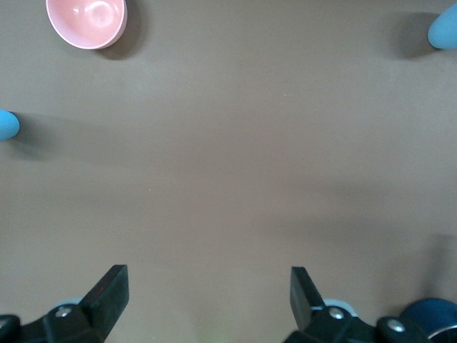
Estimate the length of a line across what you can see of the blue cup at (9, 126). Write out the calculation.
Physical span ≈ 5.2 cm
Endpoints: (9, 112), (9, 138)
Span in the image = 138 - 112 = 26 px
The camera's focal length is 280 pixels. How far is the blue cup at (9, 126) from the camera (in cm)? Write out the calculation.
Distance = focal length · physical span / span in the image = 280 · 5.2 / 26 = 56.0 cm
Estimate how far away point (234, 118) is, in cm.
54.2
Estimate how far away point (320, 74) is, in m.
0.52
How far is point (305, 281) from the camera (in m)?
0.13
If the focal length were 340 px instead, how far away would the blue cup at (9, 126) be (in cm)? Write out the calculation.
Distance = focal length · physical span / span in the image = 340 · 5.2 / 26 = 68.0 cm
